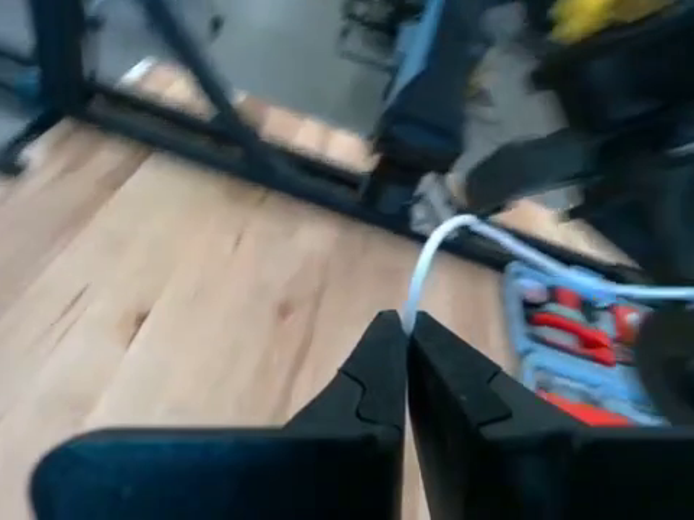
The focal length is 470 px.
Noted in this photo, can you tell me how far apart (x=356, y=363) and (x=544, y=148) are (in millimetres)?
153

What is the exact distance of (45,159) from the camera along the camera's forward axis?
459 mm

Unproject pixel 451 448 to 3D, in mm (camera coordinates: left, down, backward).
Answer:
(-16, 28, -68)

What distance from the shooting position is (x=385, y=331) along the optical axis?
0.091m

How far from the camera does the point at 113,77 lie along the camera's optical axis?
22.49 inches

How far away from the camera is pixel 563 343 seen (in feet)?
1.538

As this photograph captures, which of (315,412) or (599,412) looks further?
(599,412)

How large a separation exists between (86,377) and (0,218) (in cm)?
17.6

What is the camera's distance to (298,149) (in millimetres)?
577

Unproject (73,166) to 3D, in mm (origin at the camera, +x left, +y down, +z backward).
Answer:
(271, -93, -464)

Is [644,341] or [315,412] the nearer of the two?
[315,412]

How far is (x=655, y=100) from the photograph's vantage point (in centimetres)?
18.6

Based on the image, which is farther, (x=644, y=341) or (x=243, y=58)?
(x=243, y=58)

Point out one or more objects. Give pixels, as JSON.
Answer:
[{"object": "white cord", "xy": [428, 249]}]

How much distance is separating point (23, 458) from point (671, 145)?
1.264 feet

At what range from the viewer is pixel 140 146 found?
0.514 meters

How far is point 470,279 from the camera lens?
1.729ft

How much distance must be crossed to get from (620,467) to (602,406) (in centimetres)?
46.5
